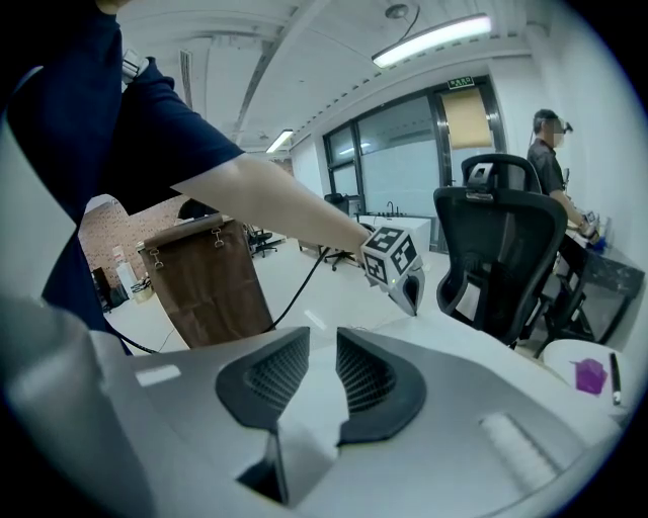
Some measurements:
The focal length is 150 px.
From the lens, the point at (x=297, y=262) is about 2787 millimeters away.
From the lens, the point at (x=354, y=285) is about 1851 millimeters away.
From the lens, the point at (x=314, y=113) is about 2593 millimeters away.
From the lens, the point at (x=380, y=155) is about 2508 millimeters away.
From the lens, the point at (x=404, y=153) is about 2143 millimeters away.
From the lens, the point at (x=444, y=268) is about 1758 millimeters away.
